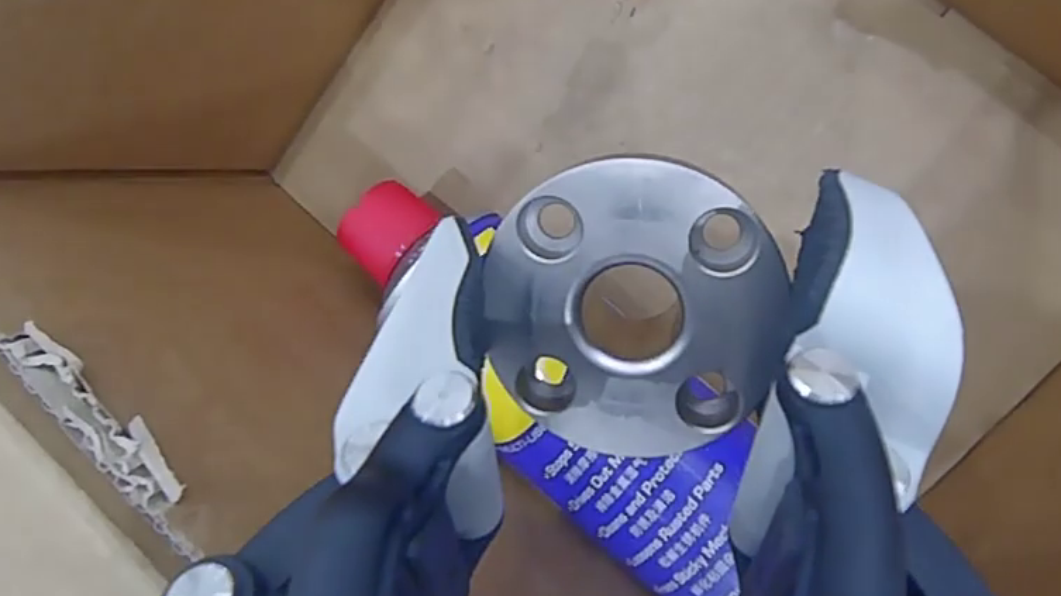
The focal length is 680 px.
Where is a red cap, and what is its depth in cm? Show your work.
Pixel: (388, 220)
Edges: (355, 260), (413, 192)
Span in pixels = √((413 − 355)² + (260 − 192)²) = 89 px
Physical span ≈ 3.1 cm
Depth = focal length × physical span / span in pixels = 680 × 3.1 / 89 = 23.7 cm
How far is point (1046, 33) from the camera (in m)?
0.199
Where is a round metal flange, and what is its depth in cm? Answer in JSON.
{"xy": [664, 220], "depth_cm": 10.7}
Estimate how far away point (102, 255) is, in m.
0.192
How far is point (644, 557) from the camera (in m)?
0.210
